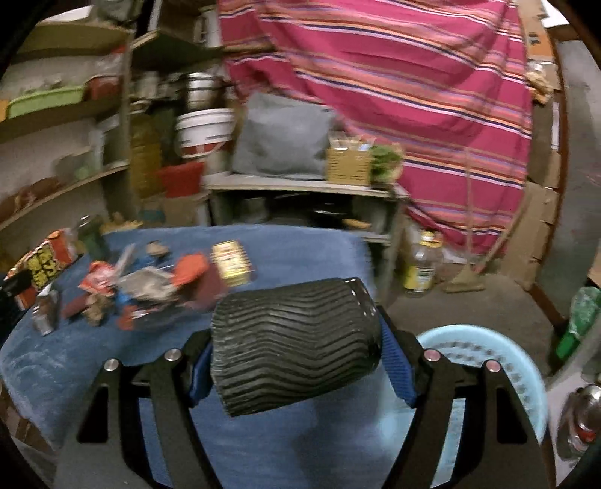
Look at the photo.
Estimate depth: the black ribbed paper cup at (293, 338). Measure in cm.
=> About 8.6 cm from the camera.
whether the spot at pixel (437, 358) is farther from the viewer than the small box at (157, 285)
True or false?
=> false
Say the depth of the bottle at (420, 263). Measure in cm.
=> The bottle at (420, 263) sits about 103.3 cm away.
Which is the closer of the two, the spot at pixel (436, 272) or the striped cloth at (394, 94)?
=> The striped cloth at (394, 94) is closer to the camera.
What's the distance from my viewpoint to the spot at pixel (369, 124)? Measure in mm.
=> It's about 1002 mm away.
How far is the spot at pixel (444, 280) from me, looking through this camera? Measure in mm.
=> Maybe 1157 mm.
